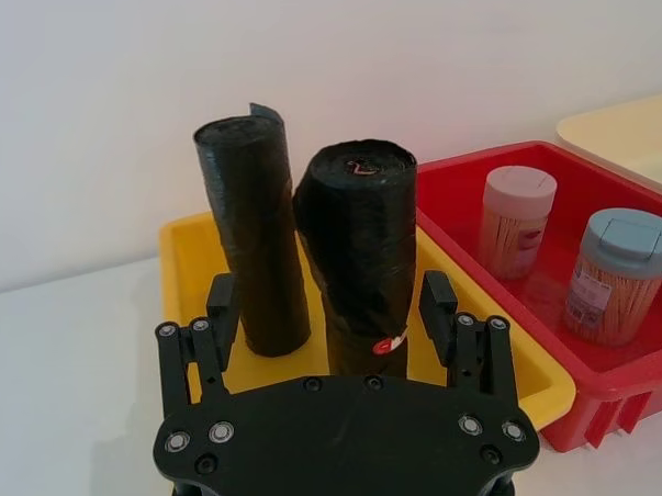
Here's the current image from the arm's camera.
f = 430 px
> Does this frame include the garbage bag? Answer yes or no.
Yes
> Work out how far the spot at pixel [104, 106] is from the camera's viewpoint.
0.353 m
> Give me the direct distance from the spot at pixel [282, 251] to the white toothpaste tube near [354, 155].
No white toothpaste tube in view
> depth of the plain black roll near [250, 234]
0.254 m
